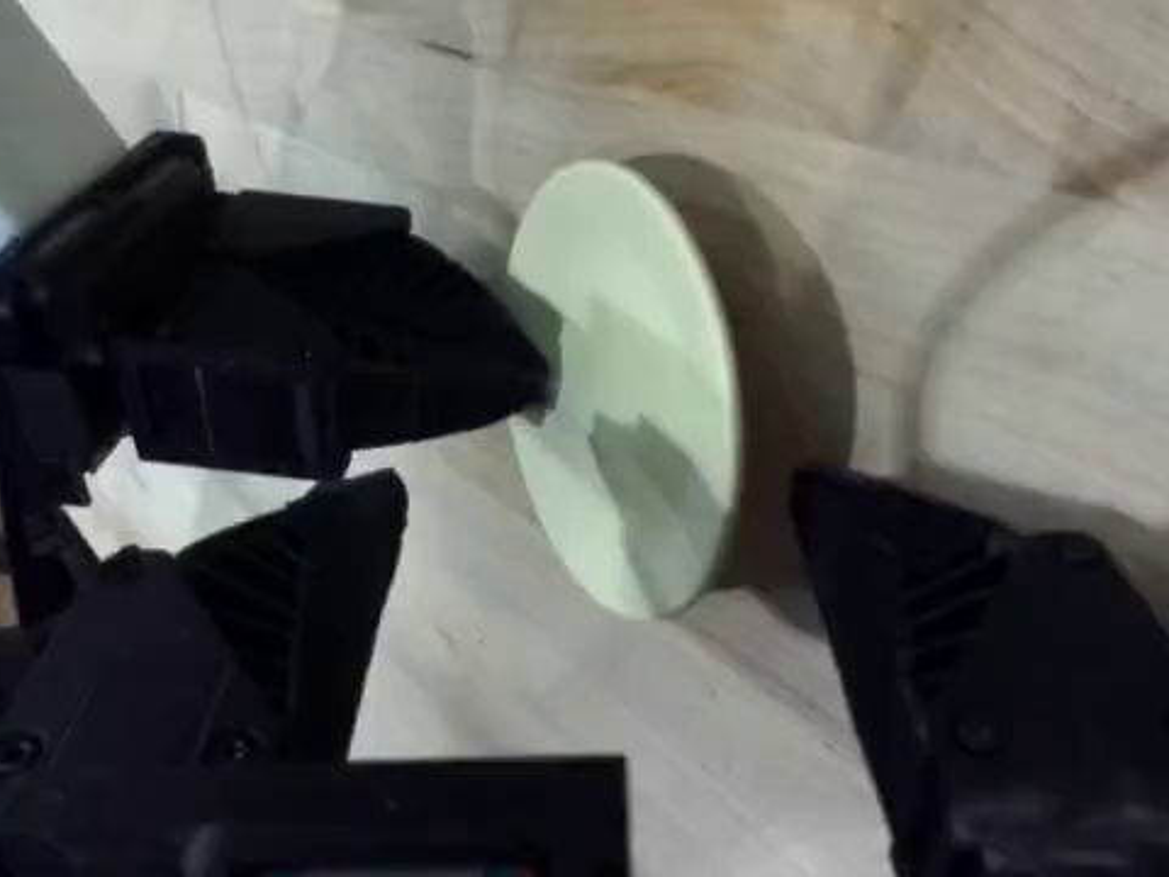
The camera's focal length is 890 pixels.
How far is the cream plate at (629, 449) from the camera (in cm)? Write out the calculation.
Actual size ≈ 11.0 cm
Edge pixels: (605, 162), (642, 614)
Size in the image = √((642 - 605)² + (614 - 162)²) = 454 px
Distance from the camera = focal length × actual size / size in the image = 890 × 11.0 / 454 = 21.6 cm
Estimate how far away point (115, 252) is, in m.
0.21
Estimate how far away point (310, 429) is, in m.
0.21
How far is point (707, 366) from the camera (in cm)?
18.4
